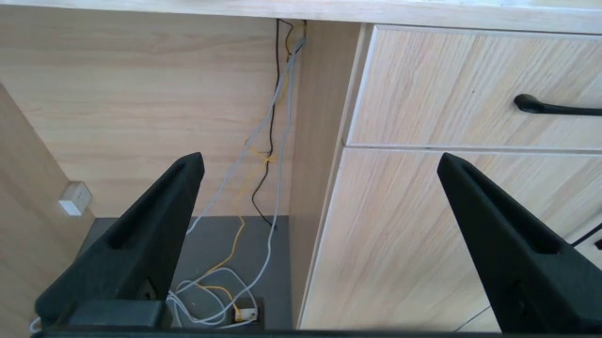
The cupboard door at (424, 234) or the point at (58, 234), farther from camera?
the point at (58, 234)
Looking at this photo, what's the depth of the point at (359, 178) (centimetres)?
34.6 cm
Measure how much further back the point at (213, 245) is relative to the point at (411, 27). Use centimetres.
96.0 cm
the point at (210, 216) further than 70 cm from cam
yes
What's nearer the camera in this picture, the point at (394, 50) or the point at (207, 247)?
the point at (394, 50)
